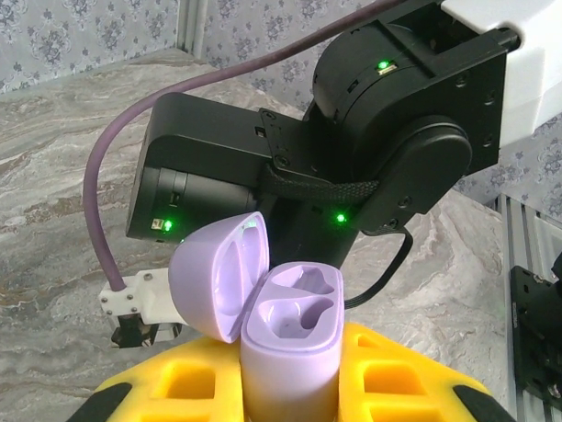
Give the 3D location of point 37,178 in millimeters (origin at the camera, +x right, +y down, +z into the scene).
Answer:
(-271, -36, 400)

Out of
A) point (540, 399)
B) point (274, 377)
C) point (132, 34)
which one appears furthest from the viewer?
point (132, 34)

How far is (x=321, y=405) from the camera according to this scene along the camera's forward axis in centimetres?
6.8

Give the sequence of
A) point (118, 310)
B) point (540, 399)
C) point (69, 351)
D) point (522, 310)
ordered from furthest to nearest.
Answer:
1. point (522, 310)
2. point (540, 399)
3. point (69, 351)
4. point (118, 310)

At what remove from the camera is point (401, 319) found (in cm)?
39.8

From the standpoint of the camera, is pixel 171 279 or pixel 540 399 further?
pixel 540 399

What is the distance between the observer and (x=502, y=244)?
56.1 cm

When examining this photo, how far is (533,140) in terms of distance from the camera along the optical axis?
0.617 m

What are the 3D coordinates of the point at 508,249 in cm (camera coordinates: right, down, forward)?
(35.6, 6.0, 55.5)

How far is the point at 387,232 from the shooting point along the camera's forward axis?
16.9cm

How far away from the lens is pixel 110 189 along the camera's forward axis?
0.418 m

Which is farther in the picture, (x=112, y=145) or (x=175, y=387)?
(x=112, y=145)

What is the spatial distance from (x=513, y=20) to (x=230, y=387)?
0.508 ft

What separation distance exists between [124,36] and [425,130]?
0.688 metres

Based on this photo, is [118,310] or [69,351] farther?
[69,351]

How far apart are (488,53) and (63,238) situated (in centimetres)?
37.7

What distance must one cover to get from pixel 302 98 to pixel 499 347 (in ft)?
1.891

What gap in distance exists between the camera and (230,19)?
0.753 meters

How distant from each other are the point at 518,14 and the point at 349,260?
0.337 meters

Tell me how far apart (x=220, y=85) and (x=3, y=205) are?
0.428 metres

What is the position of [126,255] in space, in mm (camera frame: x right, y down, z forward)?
(-155, 44, 361)

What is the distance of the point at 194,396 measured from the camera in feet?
0.229

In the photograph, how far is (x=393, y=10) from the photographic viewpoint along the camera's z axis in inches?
6.43
